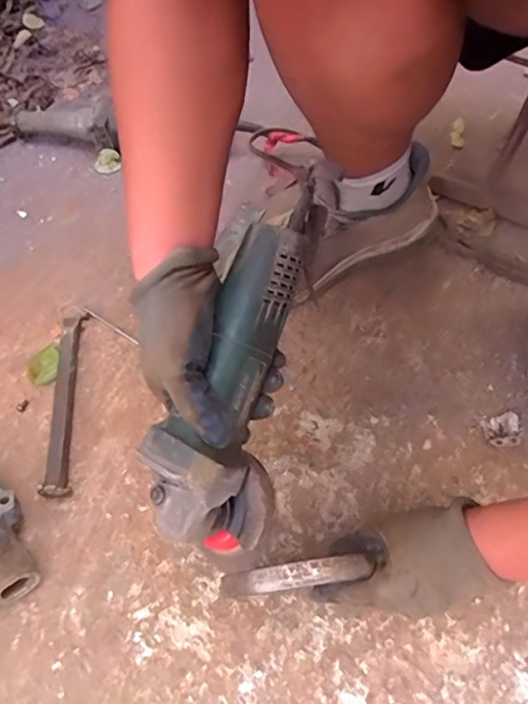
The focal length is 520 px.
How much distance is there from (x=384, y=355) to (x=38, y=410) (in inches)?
17.52

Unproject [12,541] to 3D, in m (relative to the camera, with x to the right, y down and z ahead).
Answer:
(-0.264, 0.200, 0.551)

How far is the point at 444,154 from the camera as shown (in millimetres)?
839

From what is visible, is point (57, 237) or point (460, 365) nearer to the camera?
point (460, 365)

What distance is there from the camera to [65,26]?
969mm

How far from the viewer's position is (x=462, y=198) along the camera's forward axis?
80.0 cm

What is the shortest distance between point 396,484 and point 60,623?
1.308 ft

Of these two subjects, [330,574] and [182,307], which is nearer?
[182,307]

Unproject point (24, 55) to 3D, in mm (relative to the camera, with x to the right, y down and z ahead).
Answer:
(-422, -523, 923)

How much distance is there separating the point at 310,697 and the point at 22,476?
0.399 metres

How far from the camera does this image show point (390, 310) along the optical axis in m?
0.711

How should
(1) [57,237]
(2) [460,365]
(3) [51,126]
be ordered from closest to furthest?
(2) [460,365] → (1) [57,237] → (3) [51,126]

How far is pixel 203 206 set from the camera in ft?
1.331

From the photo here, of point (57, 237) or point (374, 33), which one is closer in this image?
point (374, 33)

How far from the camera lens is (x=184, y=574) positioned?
1.881ft

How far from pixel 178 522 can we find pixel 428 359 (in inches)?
16.22

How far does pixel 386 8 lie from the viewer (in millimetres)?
283

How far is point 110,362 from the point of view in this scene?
67.8 centimetres

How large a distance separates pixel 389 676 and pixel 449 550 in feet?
0.650

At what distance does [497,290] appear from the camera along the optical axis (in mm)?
726

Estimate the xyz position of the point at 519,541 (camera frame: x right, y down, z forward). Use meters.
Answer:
(0.191, 0.142, 0.392)

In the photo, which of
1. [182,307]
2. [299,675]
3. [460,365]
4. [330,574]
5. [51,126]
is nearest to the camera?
[182,307]

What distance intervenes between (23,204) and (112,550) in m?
0.522
